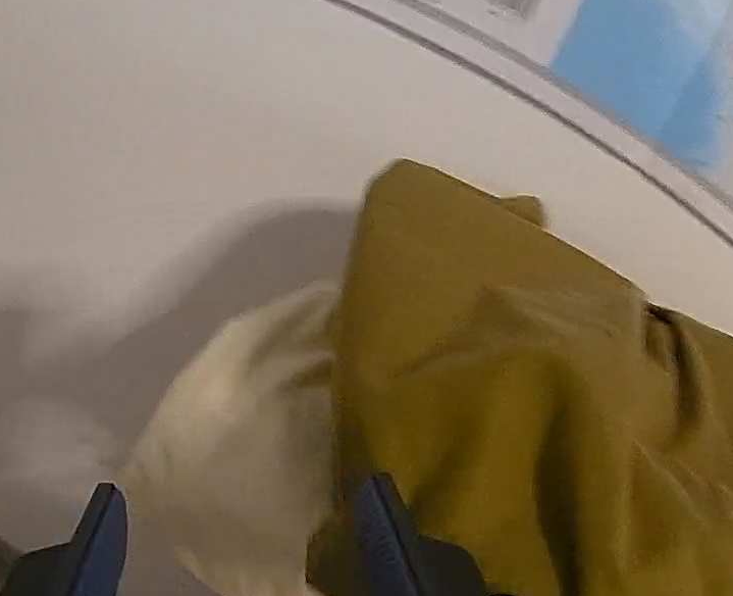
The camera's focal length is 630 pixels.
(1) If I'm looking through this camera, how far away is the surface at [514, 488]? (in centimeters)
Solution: 13.8 centimeters
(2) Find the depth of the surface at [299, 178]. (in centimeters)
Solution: 41.6 centimeters
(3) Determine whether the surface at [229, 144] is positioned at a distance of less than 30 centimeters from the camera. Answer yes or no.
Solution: no
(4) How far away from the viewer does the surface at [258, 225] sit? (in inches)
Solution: 17.2 inches
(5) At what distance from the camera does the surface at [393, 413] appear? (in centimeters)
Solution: 14.9 centimeters
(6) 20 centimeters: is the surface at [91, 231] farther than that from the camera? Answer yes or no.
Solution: yes
